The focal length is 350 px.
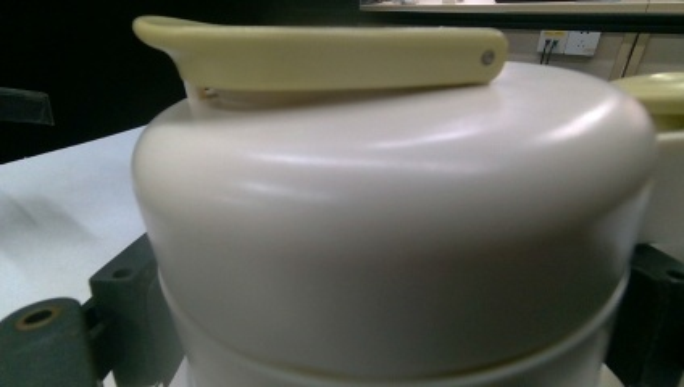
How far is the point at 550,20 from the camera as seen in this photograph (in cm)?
110.3

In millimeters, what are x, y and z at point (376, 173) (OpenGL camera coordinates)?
(5, 3, -45)

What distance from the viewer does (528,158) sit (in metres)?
0.046

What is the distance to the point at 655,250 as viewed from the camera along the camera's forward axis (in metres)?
0.070

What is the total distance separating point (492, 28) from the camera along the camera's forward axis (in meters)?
1.204

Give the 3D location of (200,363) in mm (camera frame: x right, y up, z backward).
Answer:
(-25, -30, -62)

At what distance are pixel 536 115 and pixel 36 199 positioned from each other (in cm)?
41.1

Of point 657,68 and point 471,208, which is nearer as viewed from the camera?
point 471,208

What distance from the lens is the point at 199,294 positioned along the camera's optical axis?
54mm

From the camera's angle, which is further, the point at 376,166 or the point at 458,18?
the point at 458,18

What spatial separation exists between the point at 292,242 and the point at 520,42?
4.641 feet

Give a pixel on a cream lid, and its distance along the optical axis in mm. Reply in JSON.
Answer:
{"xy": [387, 242], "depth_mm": 43}

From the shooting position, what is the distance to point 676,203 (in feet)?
0.221

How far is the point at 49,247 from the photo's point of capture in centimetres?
25.9

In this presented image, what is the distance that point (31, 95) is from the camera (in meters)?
0.260

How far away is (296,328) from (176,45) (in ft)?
0.148

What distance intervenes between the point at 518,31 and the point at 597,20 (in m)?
0.219

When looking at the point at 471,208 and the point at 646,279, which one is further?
the point at 646,279
